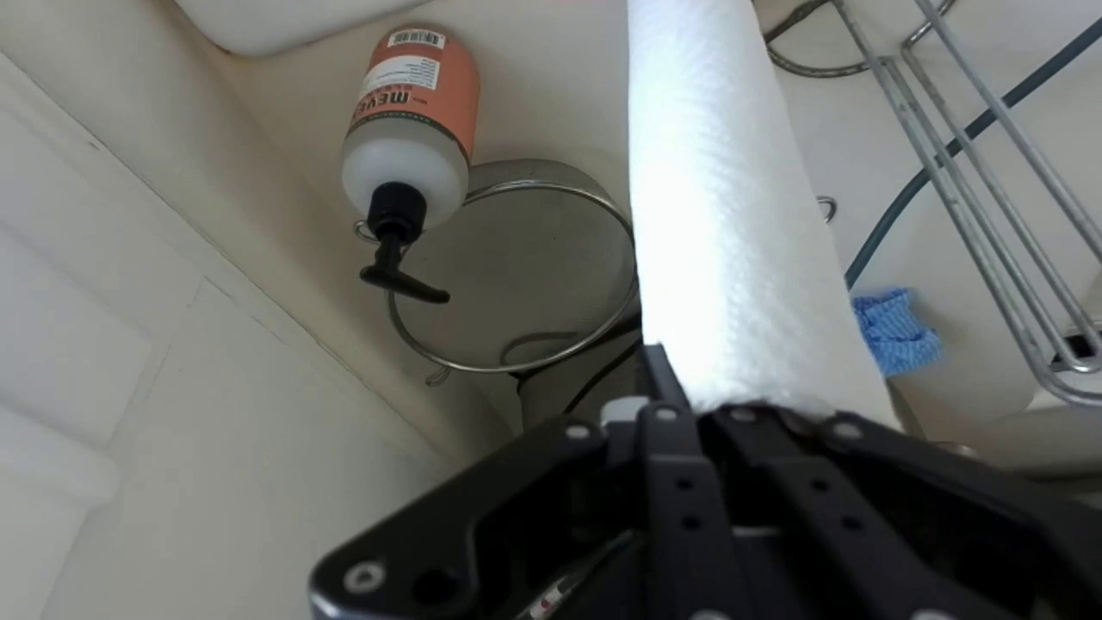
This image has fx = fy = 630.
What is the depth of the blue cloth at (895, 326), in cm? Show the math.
Real size ≈ 7.3 cm
Opposite edges: (879, 292), (916, 367)
Size in the image = √((916 − 879)² + (367 − 292)²) = 84 px
Depth = focal length × real size / size in the image = 630 × 7.3 / 84 = 54.8 cm
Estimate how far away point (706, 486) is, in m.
0.10
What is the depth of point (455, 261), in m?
0.50
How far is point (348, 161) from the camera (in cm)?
30.7
